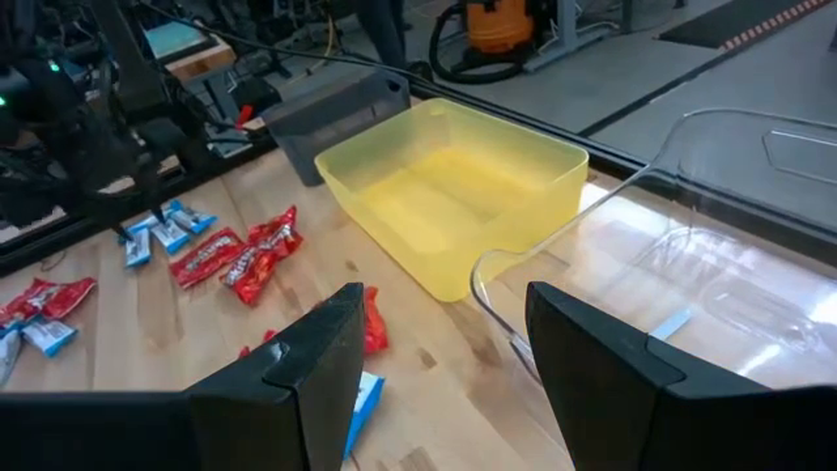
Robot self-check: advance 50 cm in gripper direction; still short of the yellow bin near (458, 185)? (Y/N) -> N
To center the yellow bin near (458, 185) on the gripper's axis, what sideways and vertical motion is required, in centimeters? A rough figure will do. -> right 3 cm; down 6 cm
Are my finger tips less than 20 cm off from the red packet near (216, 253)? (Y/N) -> N
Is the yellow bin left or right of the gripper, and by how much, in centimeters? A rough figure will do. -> right 3 cm
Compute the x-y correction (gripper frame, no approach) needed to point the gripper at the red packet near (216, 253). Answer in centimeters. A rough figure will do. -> left 23 cm; down 12 cm
